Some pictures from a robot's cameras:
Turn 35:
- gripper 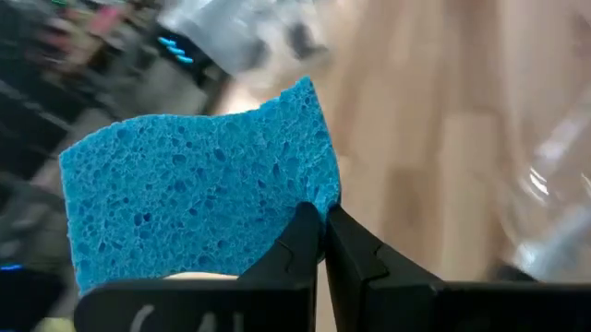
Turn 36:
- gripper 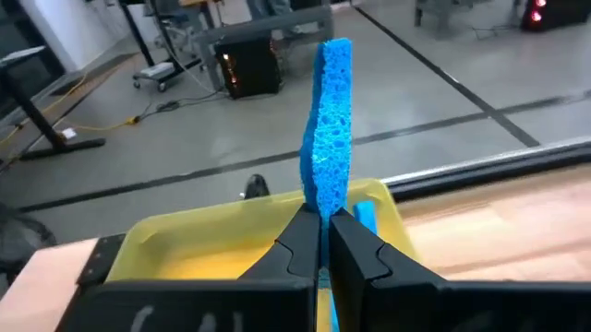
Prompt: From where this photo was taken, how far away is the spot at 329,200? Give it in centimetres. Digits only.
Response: 9.9

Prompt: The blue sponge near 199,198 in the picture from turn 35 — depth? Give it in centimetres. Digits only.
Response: 12.0

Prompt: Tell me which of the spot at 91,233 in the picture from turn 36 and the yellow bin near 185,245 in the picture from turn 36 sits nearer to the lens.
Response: yellow bin near 185,245 in the picture from turn 36

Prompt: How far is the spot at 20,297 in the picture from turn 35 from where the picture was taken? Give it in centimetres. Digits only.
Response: 203.3

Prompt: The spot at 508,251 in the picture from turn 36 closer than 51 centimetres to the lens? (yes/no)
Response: yes

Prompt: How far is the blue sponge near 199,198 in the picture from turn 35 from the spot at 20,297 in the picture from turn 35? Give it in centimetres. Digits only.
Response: 280.3

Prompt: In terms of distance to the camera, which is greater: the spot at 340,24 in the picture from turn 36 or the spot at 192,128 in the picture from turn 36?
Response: spot at 340,24 in the picture from turn 36

